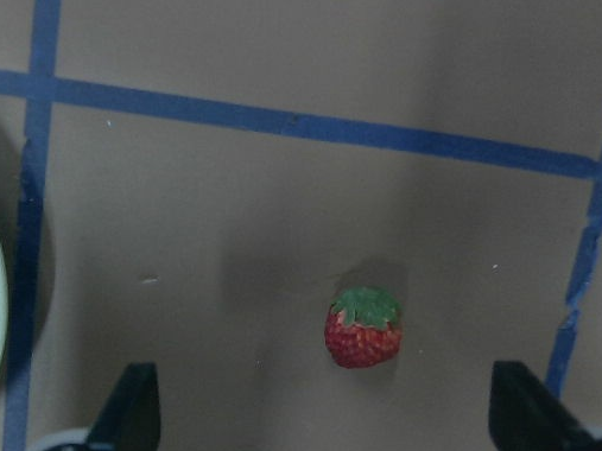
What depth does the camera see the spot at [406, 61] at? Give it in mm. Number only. 226
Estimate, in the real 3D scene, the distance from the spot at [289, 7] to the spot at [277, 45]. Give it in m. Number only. 0.015
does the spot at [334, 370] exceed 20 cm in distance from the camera Yep.
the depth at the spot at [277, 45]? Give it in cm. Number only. 22.0
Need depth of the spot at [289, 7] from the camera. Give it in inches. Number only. 8.6
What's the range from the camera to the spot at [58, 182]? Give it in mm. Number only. 219
